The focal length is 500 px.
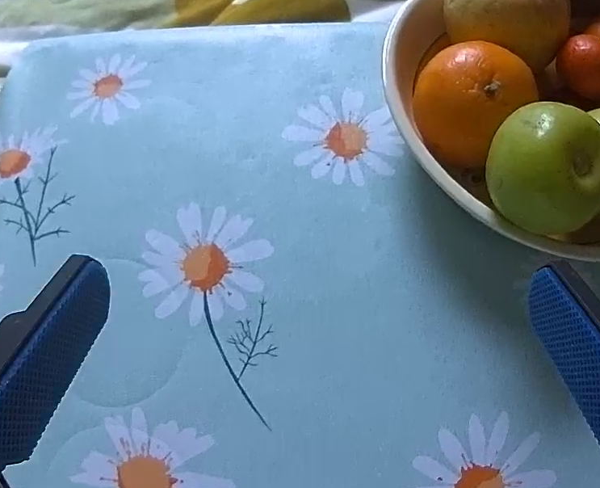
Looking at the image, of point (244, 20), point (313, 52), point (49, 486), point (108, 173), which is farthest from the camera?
point (244, 20)

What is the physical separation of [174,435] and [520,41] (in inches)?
9.36

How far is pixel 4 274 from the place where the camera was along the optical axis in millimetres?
220

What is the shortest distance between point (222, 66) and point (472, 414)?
22.5 cm

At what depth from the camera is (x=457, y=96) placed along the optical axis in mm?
197

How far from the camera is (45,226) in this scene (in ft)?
0.759

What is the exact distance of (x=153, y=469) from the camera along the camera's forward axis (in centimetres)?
18.6

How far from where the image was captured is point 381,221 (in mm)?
231

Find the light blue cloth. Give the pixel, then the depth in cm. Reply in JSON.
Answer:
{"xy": [292, 239], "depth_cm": 22.8}

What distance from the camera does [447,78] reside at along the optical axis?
0.200 meters

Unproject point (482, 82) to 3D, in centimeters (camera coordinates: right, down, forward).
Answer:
(7.8, -6.6, 19.3)

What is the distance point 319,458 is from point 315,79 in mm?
196

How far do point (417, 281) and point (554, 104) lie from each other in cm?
9.6

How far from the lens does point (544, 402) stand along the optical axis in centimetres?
19.1

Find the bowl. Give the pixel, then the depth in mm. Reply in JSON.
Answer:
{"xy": [396, 61], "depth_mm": 229}

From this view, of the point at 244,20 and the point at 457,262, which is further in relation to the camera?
the point at 244,20

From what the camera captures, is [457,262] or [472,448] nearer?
[472,448]

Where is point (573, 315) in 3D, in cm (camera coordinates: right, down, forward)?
(5.5, 1.8, 9.2)

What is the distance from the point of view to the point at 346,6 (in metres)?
0.527
